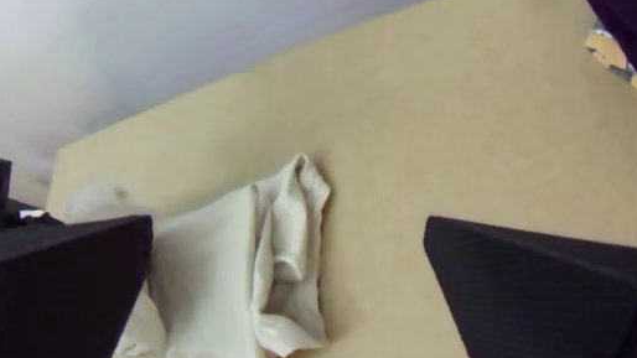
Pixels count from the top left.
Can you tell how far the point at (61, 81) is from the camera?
65.0 centimeters
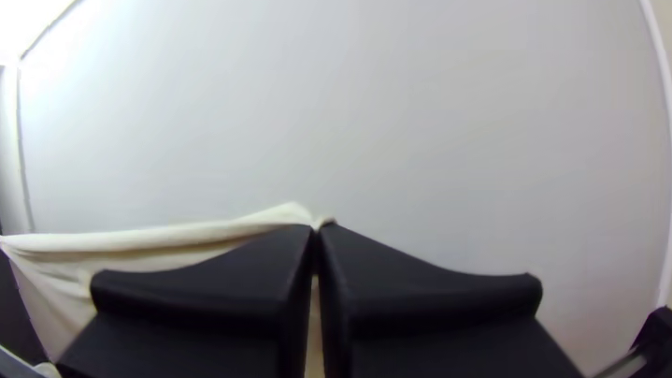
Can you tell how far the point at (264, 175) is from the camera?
54.3 centimeters
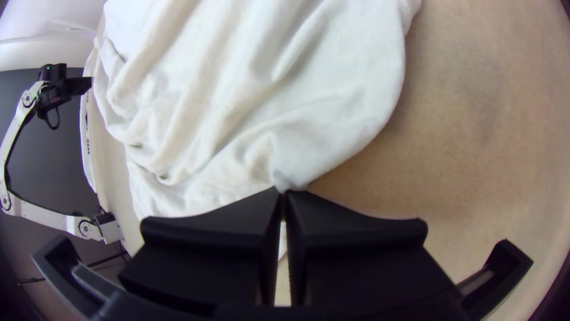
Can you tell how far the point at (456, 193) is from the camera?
7.1 centimeters
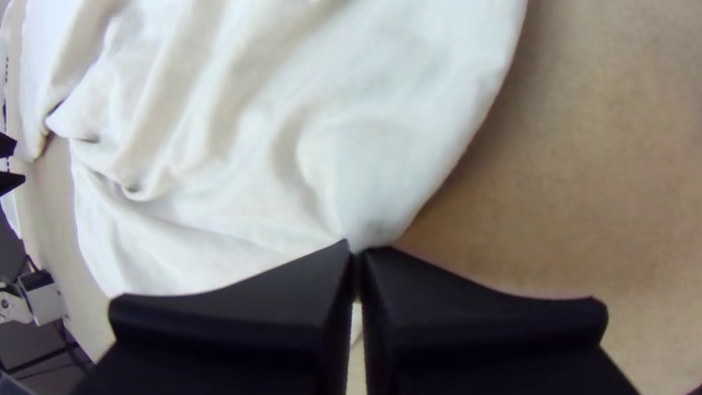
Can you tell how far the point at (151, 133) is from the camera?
13.7 centimeters
